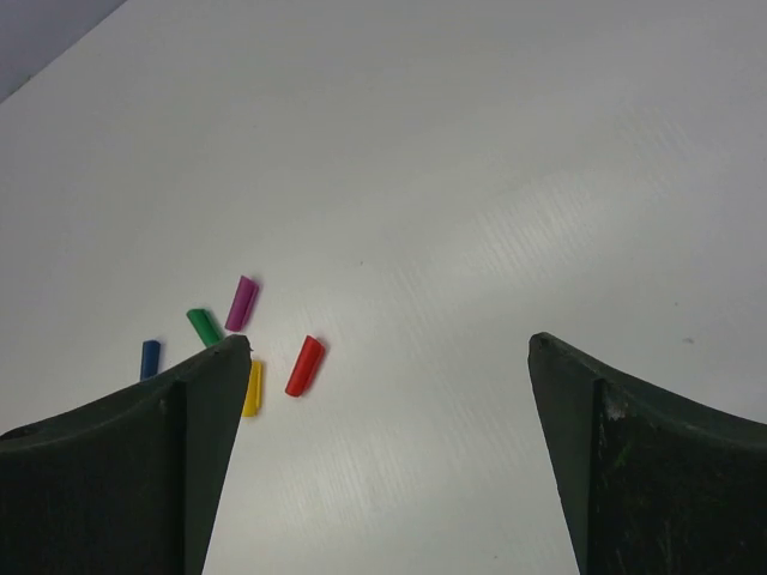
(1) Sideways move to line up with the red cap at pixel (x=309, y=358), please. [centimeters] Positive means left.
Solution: 5.4
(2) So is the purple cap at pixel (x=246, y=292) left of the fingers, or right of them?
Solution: left
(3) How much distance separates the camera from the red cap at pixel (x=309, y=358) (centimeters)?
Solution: 31.7
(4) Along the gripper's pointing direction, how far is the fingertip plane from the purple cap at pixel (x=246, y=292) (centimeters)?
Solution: 13.7
